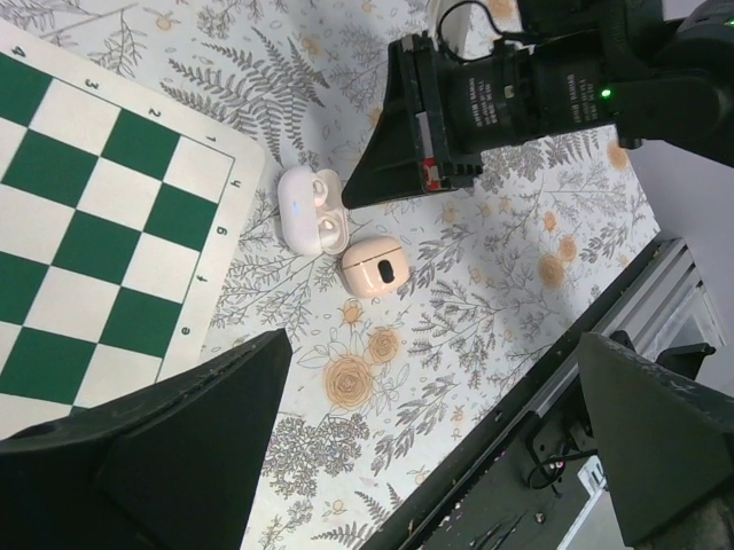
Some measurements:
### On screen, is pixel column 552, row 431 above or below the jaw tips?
In the image, pixel column 552, row 431 is below the jaw tips.

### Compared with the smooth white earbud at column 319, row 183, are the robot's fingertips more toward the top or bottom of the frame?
The robot's fingertips are nearer the bottom of the frame than the smooth white earbud at column 319, row 183.

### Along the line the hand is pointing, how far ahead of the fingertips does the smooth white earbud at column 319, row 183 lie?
About 0.218 m along the axis.

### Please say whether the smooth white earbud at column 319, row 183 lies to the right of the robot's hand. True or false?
false

